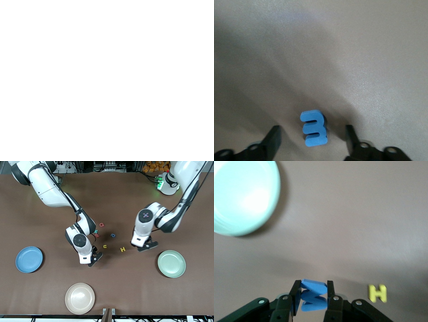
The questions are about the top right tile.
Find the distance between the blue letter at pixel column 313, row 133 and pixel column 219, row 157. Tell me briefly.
Around 8.2 cm, point to point.
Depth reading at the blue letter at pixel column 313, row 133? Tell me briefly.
Estimated at 14.9 cm.
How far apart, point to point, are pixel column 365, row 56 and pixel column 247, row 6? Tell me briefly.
13.1 cm or so.
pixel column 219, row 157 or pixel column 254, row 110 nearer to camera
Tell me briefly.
Pixel column 219, row 157 is closer.
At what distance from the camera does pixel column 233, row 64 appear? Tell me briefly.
Somewhere near 14.4 cm.
